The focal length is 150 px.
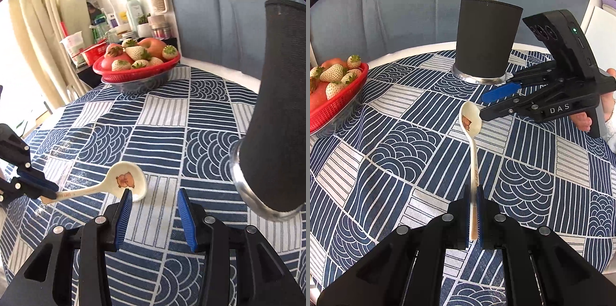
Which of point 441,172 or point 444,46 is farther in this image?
point 444,46

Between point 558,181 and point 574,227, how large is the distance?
2.59 inches

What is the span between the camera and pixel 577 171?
162 mm

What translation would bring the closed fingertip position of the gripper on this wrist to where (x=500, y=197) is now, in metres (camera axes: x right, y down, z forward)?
(0.030, 0.011, 0.011)

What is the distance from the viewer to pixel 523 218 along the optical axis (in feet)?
0.427

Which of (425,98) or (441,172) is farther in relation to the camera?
(425,98)

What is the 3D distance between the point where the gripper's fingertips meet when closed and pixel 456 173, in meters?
0.030

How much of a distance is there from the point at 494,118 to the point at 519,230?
0.423ft

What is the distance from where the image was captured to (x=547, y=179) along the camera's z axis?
0.154m

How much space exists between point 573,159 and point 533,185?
9.5 cm

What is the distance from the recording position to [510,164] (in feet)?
0.533

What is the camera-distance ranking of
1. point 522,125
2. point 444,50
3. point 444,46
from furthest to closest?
point 444,46 → point 444,50 → point 522,125

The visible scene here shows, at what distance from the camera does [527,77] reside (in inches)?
6.53

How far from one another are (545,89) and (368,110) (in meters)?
0.248

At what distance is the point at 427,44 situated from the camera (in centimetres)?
34.2

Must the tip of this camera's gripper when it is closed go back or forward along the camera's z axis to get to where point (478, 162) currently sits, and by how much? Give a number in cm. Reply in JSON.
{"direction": "forward", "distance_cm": 3.1}

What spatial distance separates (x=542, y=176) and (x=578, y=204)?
71 millimetres

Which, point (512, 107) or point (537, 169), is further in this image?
point (537, 169)

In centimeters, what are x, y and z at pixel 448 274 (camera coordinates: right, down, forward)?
(-1.5, 11.3, 9.8)

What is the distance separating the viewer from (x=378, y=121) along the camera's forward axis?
7.18 inches

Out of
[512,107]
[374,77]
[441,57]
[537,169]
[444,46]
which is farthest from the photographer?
[444,46]

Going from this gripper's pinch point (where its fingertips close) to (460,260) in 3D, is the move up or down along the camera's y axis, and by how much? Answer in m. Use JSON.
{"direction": "down", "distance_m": 0.064}

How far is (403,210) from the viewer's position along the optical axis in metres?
0.128

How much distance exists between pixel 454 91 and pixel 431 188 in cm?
16.3

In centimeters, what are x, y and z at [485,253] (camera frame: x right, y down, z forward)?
(1.9, 9.5, 11.1)

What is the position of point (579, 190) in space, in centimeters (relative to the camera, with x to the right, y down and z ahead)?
(15.9, 5.3, 14.7)

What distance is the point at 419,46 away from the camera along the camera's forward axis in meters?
0.338
